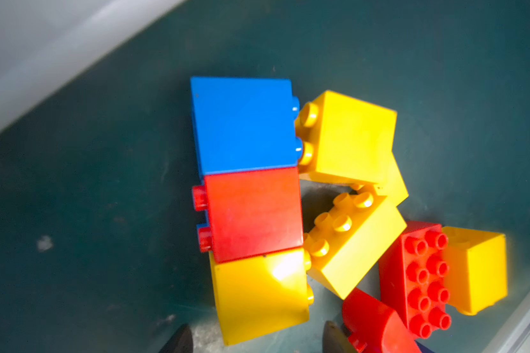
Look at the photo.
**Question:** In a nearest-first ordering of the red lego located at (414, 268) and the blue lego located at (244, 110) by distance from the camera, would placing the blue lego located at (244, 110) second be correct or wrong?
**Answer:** Wrong

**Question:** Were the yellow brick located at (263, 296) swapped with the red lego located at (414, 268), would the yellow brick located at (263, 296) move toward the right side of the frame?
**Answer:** Yes

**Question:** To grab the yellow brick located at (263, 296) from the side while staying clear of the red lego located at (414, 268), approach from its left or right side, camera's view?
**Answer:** Left

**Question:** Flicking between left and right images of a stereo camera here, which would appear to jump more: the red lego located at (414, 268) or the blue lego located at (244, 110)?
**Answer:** The blue lego

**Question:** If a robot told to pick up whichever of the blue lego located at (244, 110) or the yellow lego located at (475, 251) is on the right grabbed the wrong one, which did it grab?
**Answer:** The blue lego

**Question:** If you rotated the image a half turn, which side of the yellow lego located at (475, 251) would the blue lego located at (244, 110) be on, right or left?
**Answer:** Right

